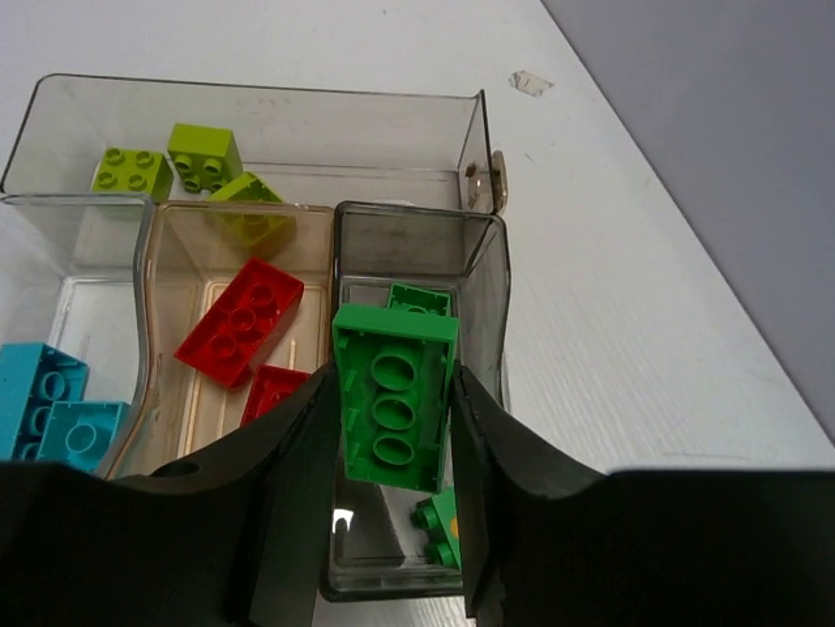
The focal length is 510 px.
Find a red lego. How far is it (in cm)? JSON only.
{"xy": [239, 332], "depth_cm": 24.7}
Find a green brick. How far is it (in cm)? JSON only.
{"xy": [395, 353], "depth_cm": 13.2}
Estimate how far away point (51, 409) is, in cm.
22.0
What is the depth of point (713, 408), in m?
0.287
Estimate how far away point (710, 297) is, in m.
0.316
